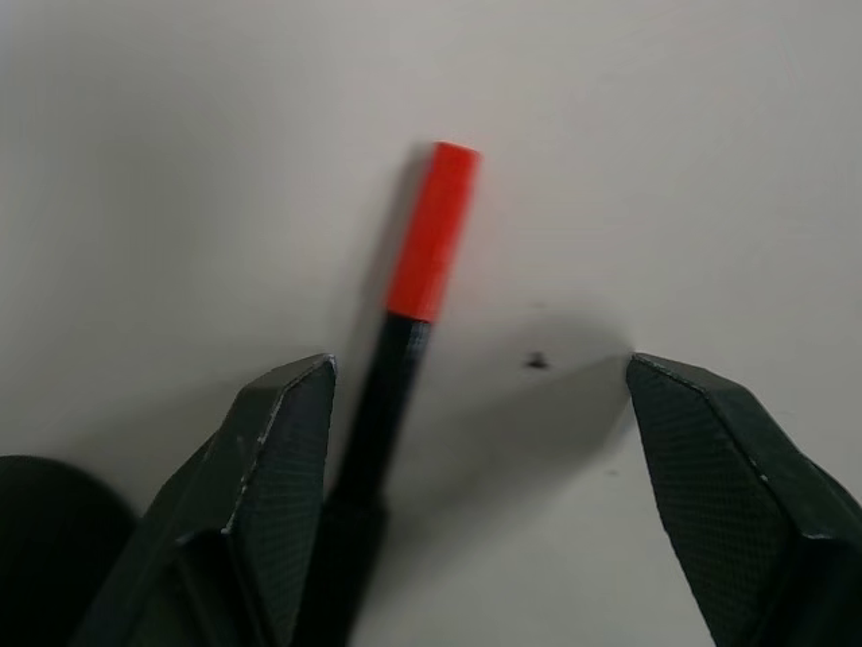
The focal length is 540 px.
Estimate the distance from the camera to the marker. (in cm)
The depth of the marker is 11.0 cm.
The red cap — real length, in cm?
The actual length of the red cap is close to 3.4 cm.
how far the red cap at 418,286 from the marker at 354,491
(in cm)
The distance of the red cap at 418,286 from the marker at 354,491 is about 4.4 cm.
